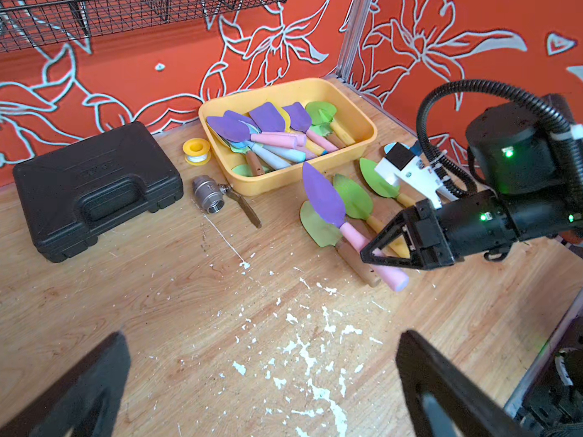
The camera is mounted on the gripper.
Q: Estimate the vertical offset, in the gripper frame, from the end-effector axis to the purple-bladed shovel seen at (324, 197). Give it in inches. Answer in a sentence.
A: You'd move 4.5in down.
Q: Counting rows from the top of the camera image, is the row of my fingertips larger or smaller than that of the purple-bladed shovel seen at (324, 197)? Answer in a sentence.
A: The row number is larger for the fingertips.
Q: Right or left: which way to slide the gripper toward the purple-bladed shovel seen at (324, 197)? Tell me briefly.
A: Right, that's it.
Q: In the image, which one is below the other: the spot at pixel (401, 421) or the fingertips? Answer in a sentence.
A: In the image, the spot at pixel (401, 421) is below the fingertips.
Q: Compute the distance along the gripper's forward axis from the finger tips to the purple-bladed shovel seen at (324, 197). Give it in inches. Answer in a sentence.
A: The purple-bladed shovel seen at (324, 197) is 12.0in ahead.
